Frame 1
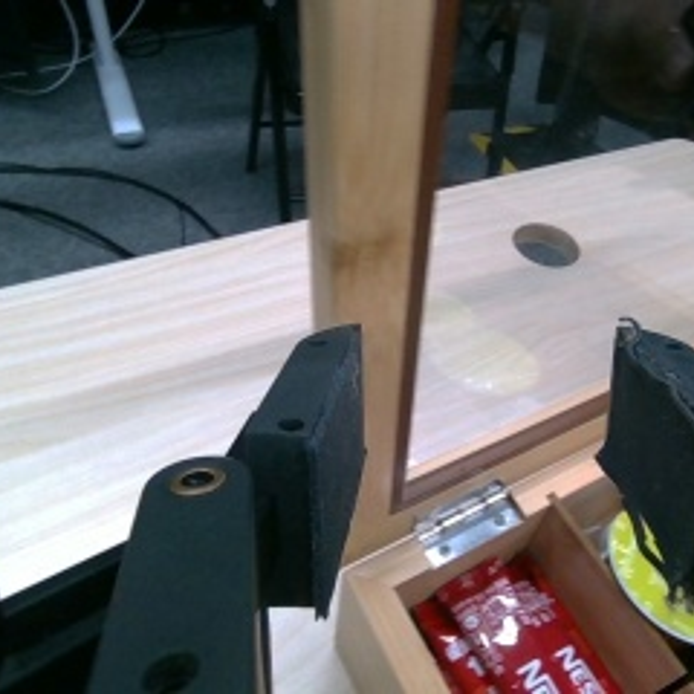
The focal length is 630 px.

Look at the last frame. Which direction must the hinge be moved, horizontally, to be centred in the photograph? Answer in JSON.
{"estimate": "left"}
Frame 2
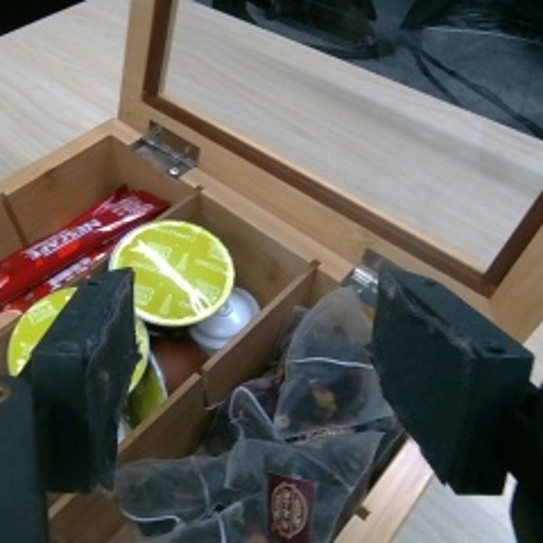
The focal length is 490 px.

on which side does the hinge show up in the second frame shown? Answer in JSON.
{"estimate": "left"}
